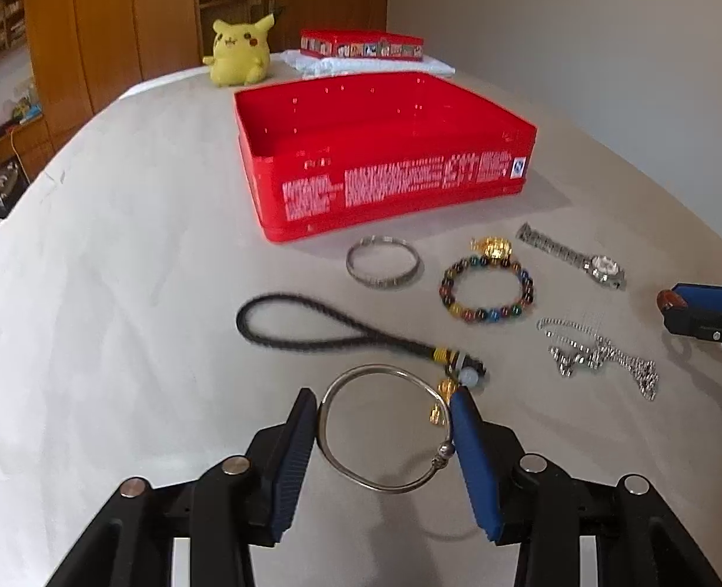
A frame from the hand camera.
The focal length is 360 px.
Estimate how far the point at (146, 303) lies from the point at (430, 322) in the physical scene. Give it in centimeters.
18.7
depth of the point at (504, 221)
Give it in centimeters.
28.0
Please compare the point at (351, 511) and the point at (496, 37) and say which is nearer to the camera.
point at (351, 511)
